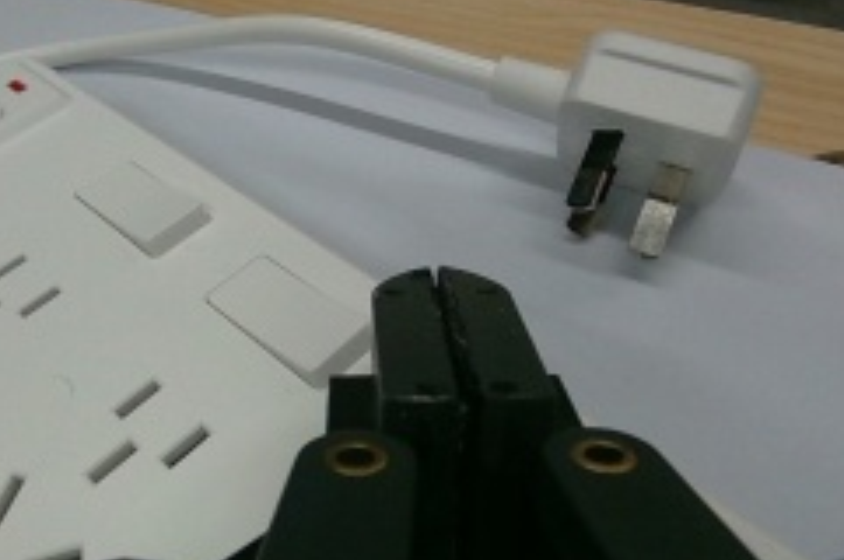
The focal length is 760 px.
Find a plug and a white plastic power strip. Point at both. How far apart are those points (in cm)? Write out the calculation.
Plug: pixel (653, 106), depth ≈ 14.4 cm
White plastic power strip: pixel (43, 330), depth ≈ 13.0 cm
Offset in the image plane ≈ 11.7 cm
Depth offset = 14.4 - 13.0 = 1.4 cm
Distance = sqrt(offset in the image plane^2 + depth offset^2) = sqrt(11.7^2 + 1.4^2) = 11.8 cm
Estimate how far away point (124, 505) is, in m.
0.107
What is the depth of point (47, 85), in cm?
18.0
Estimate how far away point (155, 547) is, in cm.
10.2
